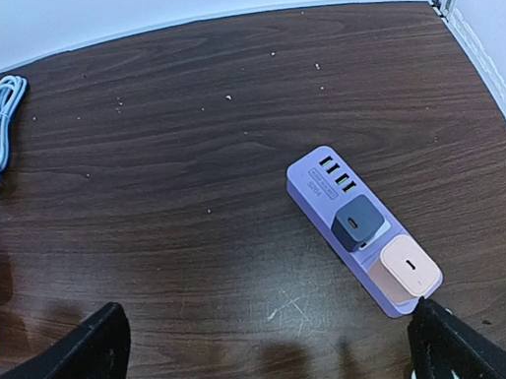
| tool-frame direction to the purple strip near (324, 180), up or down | down |
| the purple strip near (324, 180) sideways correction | right: 48 mm |
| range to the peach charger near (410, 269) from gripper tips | 136 mm |
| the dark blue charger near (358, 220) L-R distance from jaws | right: 63 mm |
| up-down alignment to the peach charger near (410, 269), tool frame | down: 60 mm |
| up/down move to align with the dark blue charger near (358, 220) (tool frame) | down: 47 mm |
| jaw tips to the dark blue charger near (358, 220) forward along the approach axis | 121 mm |
